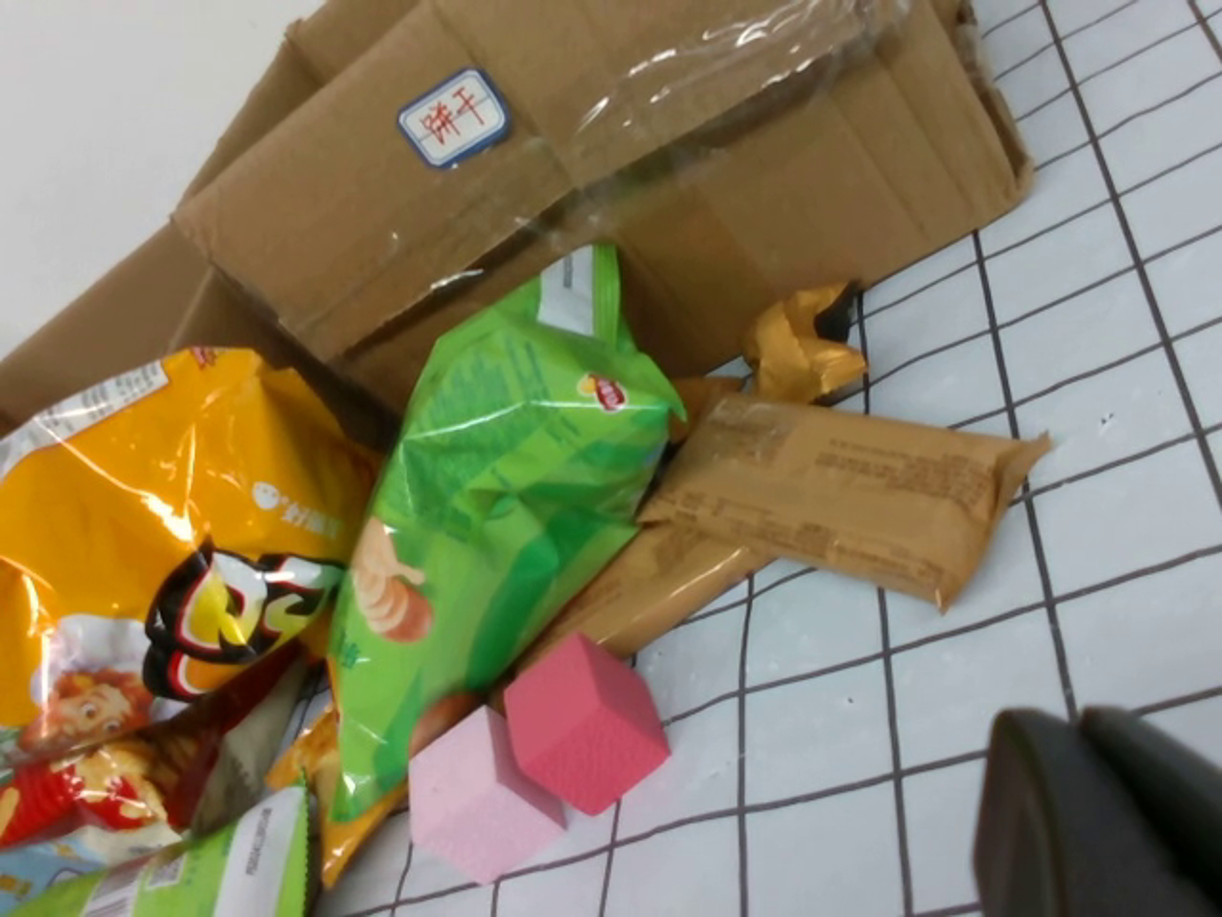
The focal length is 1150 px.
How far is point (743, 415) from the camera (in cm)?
37.8
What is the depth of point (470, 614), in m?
0.357
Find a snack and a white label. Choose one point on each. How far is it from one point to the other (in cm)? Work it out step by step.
Snack: at (184, 501), depth ≈ 36.2 cm
White label: at (461, 119), depth ≈ 37.7 cm
Offset across the image ≈ 15.0 cm
Depth offset = 37.7 - 36.2 = 1.5 cm
Total distance = √(offset across the image² + depth offset²) = √(15.0² + 1.5²) = 15.1 cm
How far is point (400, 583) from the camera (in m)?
0.349
